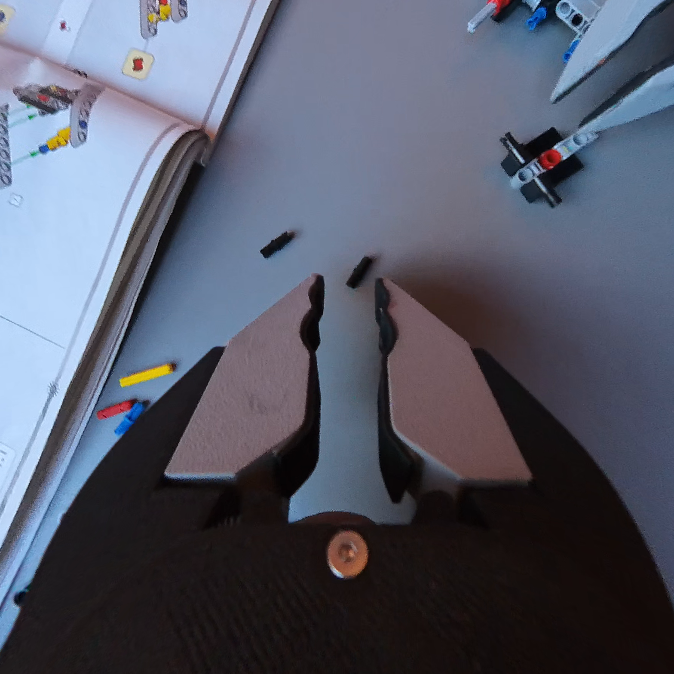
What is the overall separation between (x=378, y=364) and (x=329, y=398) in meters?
0.028

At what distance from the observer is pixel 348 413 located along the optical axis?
164mm

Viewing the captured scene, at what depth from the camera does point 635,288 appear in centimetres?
15.9

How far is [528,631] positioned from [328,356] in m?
0.127

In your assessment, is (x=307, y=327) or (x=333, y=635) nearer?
(x=333, y=635)

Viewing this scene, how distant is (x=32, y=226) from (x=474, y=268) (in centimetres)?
19.8

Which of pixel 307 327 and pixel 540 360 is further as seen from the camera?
pixel 540 360

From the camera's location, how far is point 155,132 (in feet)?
0.474

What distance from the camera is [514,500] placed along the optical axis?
61 millimetres

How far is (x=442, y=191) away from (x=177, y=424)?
0.501 ft

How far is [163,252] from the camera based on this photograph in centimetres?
17.0

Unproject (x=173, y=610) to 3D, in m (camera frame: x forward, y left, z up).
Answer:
(0.048, 0.021, -0.035)

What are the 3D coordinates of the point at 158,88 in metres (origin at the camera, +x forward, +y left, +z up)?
(0.167, 0.087, 0.123)

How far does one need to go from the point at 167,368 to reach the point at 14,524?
96mm

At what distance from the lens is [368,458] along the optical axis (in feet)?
0.537

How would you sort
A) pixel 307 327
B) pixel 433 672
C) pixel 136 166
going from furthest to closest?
pixel 136 166
pixel 307 327
pixel 433 672

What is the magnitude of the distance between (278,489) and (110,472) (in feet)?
0.103

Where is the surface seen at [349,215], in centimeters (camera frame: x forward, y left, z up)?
(16.6, -0.7, 6.0)

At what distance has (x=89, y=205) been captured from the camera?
148 millimetres

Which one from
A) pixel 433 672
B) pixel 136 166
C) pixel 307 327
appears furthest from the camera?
pixel 136 166

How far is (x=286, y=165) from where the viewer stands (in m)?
0.168

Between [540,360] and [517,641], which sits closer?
[517,641]

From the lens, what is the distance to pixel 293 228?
6.58 inches
